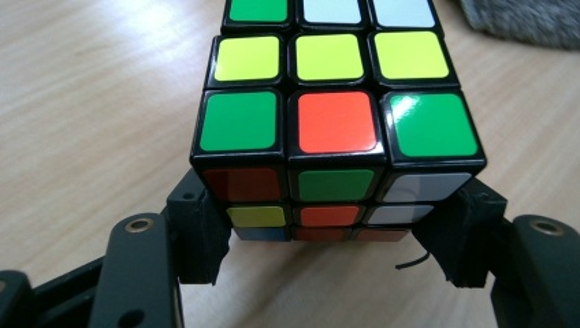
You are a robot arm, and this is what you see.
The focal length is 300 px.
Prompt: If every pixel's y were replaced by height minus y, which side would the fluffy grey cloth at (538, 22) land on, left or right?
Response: right

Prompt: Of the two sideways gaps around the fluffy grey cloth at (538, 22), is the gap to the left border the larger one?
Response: yes

